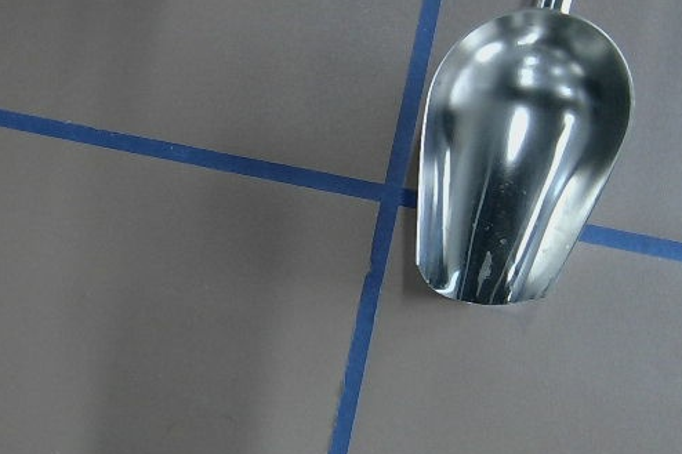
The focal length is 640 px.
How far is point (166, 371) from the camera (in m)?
0.355
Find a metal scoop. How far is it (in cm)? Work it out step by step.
Location: (521, 169)
Endpoints: (427, 97), (627, 125)
Apparent span = sqrt((627 - 427)**2 + (125 - 97)**2) = 202 px
Actual span ~ 9.6 cm
Depth = focal length * actual span / apparent span = 640 * 9.6 / 202 = 30.4 cm
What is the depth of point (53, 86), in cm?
36.8
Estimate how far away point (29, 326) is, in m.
0.361
